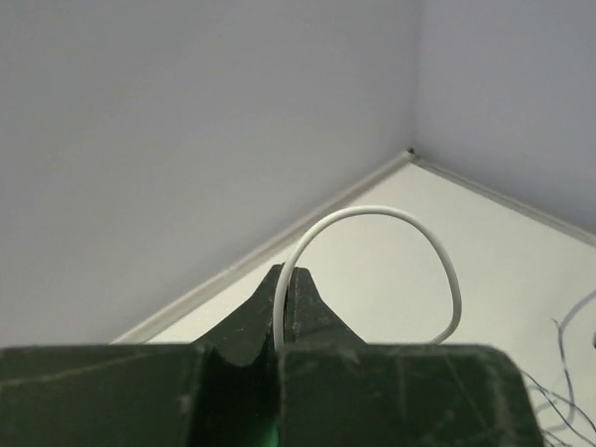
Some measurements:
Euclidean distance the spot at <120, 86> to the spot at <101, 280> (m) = 0.292
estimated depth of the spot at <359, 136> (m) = 0.815
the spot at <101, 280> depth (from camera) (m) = 0.593
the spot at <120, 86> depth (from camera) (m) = 0.477
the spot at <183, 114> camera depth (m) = 0.547
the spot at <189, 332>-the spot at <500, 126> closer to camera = spot at <189, 332>
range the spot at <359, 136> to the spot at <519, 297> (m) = 0.430
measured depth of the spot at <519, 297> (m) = 0.606
